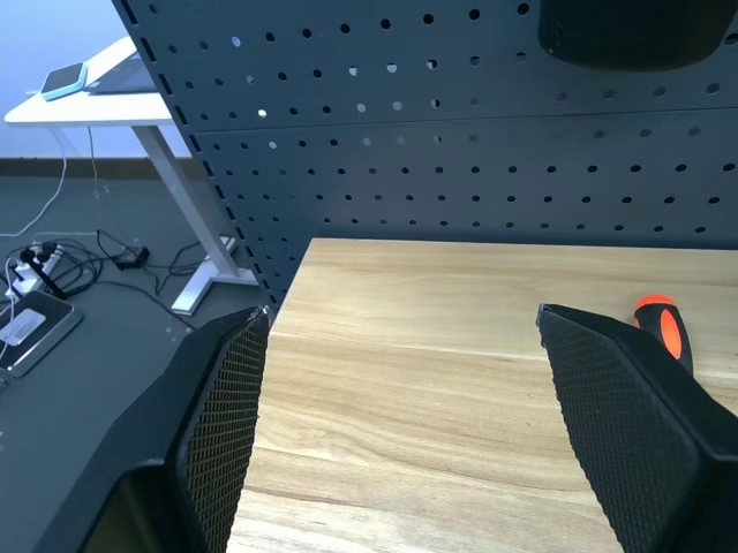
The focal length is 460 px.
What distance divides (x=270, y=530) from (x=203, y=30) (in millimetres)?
305

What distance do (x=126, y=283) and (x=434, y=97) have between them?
5.401ft

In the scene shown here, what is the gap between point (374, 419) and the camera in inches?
10.75

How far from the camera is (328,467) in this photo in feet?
0.85

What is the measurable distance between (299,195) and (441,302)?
0.15m

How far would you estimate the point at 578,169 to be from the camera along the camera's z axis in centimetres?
29.0

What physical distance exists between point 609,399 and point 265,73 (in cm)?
29.6

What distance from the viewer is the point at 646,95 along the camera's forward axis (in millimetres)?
245

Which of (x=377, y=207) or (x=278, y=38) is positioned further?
(x=377, y=207)

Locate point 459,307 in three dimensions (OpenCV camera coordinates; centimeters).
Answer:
(6.3, 2.0, 31.7)

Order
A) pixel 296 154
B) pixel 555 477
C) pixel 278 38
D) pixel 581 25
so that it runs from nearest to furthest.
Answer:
1. pixel 581 25
2. pixel 555 477
3. pixel 278 38
4. pixel 296 154

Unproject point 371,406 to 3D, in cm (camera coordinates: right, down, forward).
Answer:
(0.2, 7.9, 27.9)

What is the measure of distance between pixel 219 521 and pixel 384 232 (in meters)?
0.32

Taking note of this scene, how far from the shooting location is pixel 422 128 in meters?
0.30

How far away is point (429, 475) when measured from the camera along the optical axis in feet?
0.80

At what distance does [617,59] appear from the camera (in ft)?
0.50

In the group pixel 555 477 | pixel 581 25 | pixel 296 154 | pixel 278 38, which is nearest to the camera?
pixel 581 25

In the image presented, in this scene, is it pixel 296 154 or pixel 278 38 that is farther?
pixel 296 154

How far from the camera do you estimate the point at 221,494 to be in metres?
0.07

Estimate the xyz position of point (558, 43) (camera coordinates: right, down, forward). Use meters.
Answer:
(0.067, -0.083, 0.159)

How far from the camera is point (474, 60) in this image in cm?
25.9

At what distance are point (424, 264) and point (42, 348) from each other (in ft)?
5.04

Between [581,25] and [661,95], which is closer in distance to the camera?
[581,25]
